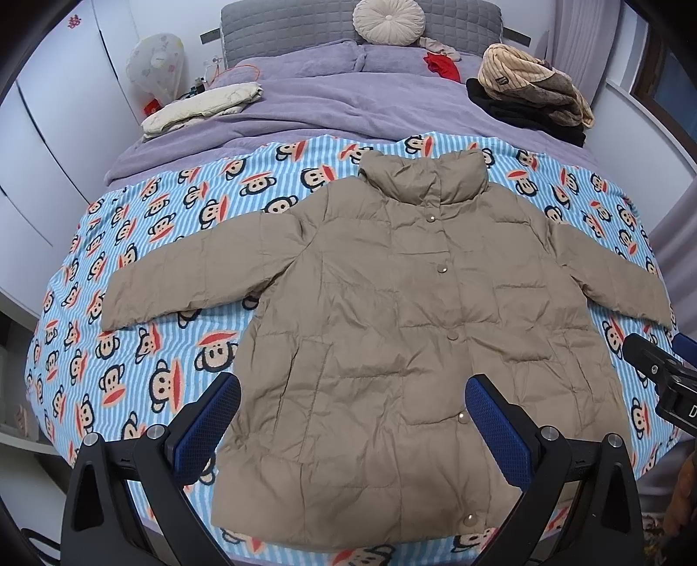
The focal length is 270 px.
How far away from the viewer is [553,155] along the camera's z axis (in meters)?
0.53

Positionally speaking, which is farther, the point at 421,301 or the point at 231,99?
the point at 231,99

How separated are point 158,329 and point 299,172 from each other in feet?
1.31

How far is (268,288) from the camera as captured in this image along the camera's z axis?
0.37 m

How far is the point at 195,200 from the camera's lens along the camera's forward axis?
0.49 m

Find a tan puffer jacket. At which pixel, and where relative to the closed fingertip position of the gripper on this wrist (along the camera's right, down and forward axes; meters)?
[417, 348], offset (0.077, 0.024, 0.166)

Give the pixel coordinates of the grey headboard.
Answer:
(279, 26)

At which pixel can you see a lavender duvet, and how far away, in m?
(314, 104), 0.638 m

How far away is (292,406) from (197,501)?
19.1cm

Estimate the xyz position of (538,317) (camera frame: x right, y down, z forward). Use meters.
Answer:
(0.266, 0.029, 0.314)

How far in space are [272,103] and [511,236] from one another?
79.3 centimetres

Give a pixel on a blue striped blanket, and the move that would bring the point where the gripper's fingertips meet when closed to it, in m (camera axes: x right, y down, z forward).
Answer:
[190,354], offset (-0.231, 0.049, 0.201)

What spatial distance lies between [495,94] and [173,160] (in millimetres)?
1047

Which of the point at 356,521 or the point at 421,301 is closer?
the point at 356,521

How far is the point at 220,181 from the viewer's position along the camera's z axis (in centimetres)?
51.6

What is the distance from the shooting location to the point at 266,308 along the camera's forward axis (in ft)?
1.16

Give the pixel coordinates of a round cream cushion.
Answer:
(387, 20)

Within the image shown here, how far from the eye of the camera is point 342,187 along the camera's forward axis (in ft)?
1.40

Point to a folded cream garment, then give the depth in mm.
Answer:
(200, 106), 618 mm

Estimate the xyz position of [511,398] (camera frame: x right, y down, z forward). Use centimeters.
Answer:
(19.0, 12.1, 26.1)

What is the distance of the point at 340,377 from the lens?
0.30 meters

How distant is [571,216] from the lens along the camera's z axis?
433 mm

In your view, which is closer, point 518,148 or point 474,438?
point 474,438
